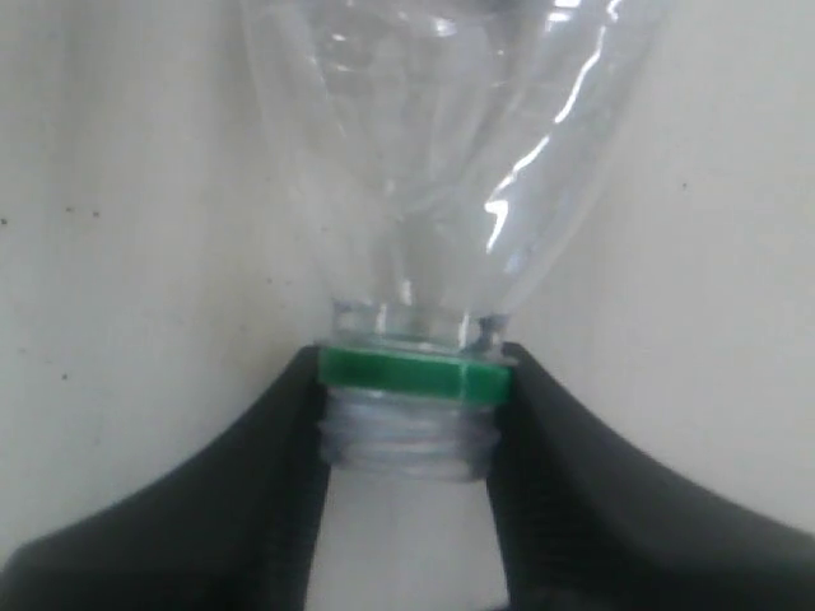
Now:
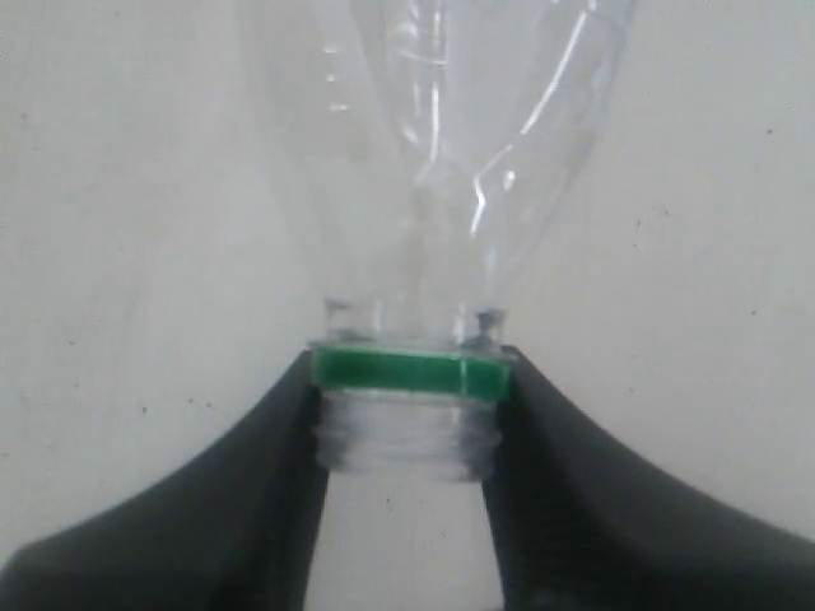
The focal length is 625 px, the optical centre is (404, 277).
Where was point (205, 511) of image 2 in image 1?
on the gripper
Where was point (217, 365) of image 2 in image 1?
[111, 156]
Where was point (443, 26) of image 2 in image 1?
out of view
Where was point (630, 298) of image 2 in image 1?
[685, 62]
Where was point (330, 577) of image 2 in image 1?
hidden
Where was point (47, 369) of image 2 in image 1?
out of view
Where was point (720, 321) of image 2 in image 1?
[802, 93]
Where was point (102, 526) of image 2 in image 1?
on the gripper
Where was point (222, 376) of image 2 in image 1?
[119, 170]
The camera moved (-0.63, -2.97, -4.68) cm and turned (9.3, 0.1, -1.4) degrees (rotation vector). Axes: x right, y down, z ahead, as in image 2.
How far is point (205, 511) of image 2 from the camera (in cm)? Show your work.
Same point in image 1: it moves with the camera, so can't triangulate
Depth by eye ~ 7.0 cm
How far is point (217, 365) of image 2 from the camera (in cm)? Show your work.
Same point in image 1: (111, 156)
Lens distortion: small
Without the rotation = (111, 156) rotated by (-9.3, -0.1, 1.4) degrees = (117, 252)
Parallax in y = 252 - 365 = -113 px
Pixels from centre = 252 - 277 = -25 px
Depth = (focal length * move down - pixels from centre * move ahead) / parallax = (625 * (-2.97) - (-25) * (-4.68)) / (-113) = (-1856.25 - 117) / (-113) = -1973.25 / (-113) = 17.5 cm
